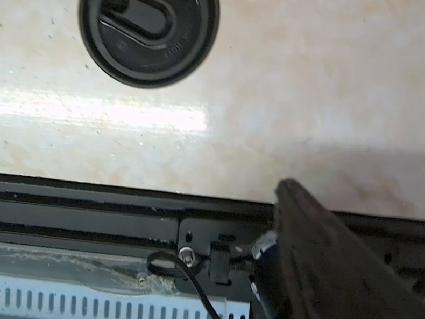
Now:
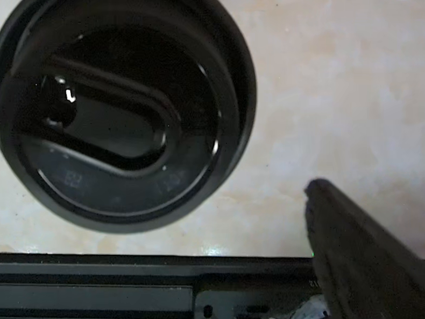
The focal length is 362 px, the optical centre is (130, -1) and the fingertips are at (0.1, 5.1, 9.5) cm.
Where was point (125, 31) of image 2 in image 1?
out of view
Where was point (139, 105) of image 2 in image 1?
[159, 6]
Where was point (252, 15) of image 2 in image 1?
[230, 8]
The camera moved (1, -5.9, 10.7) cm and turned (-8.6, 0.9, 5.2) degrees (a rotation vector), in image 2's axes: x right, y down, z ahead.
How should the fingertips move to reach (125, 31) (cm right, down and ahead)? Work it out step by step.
In image 1: out of view, so can't triangulate
Depth by eye ≈ 10.3 cm
Right of the camera = (x − centre x) × depth ÷ focal length = (125 − 130) × 10.3 ÷ 362 = -0.1 cm
Down from the camera = (y − centre y) × depth ÷ focal length = (31 − (-1)) × 10.3 ÷ 362 = 0.9 cm
From the fingertips = (right, down, depth) − fingertips = (-0.1, 0.9, 10.3) − (0.1, 5.1, 9.5) = (-0.2, -4.2, 0.8) cm
Between the fingers? no
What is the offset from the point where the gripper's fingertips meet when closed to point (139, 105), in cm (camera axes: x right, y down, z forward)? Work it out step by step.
In image 1: (159, 6)
Lens distortion: small
Corrected for the turn = (159, 6) rotated by (8.6, -0.9, -5.2) degrees = (152, -51)
Shift in y = -51 − 105 = -156 px
Pixels from centre = -51 − (-1) = -50 px
Depth = (focal length × move down − pixels from centre × move ahead) ÷ shift = (362 × (-5.9) − (-50) × 10.7) ÷ (-156) = (-2135.8 − (-535)) ÷ (-156) = -1600.8 ÷ (-156) = 10.3 cm
Right of the camera ≈ 0.3 cm
Down from the camera ≈ 2.8 cm
From the fingertips = (right, down, depth) − fingertips = (0.3, 2.8, 10.3) − (0.1, 5.1, 9.5) = (0.2, -2.3, 0.8) cm
Between the fingers? no
